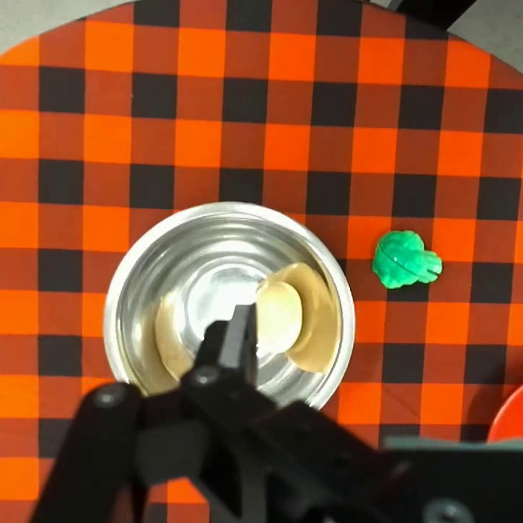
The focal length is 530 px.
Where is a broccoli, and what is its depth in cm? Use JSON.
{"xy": [405, 259], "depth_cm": 47.3}
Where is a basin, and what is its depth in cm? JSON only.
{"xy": [227, 210], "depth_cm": 43.0}
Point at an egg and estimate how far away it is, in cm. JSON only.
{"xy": [280, 318], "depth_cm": 46.8}
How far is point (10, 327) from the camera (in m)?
0.503
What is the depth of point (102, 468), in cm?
8.9
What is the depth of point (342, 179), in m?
0.505
